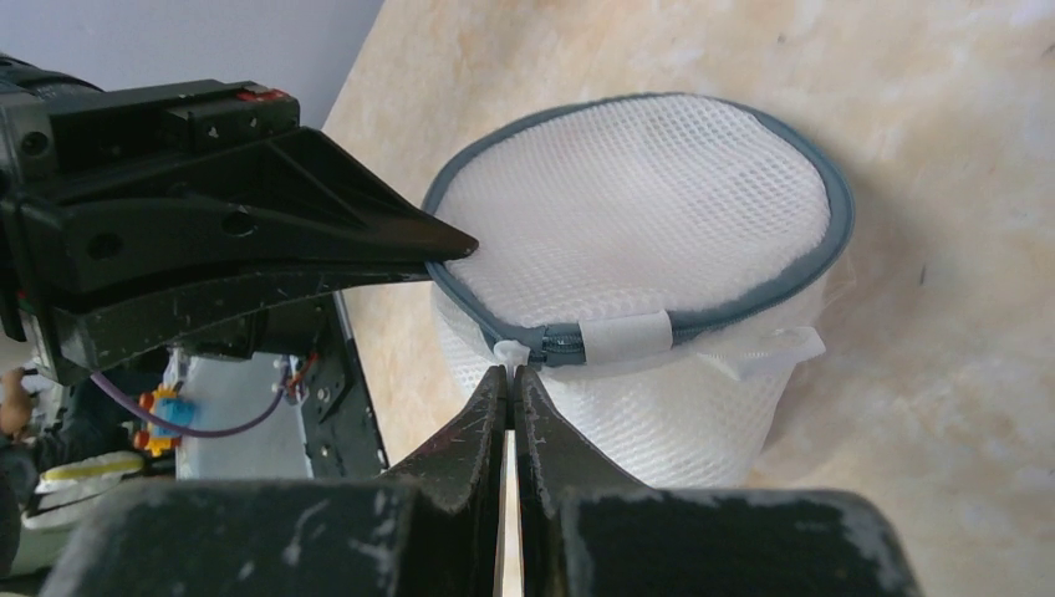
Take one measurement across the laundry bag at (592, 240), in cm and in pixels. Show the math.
Physical size ≈ 15.5 cm
Opposite edges: (446, 166), (818, 355)
Size in pixels = √((818 − 446)² + (355 − 166)²) = 417 px
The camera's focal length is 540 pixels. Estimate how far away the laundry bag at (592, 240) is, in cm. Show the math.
Depth = focal length × physical size ÷ size in pixels = 540 × 15.5 ÷ 417 = 20.1 cm
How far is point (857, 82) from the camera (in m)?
0.226
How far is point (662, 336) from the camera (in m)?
0.154
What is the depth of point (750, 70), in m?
0.263
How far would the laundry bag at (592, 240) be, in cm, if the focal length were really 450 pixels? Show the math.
Depth = focal length × physical size ÷ size in pixels = 450 × 15.5 ÷ 417 = 16.7 cm
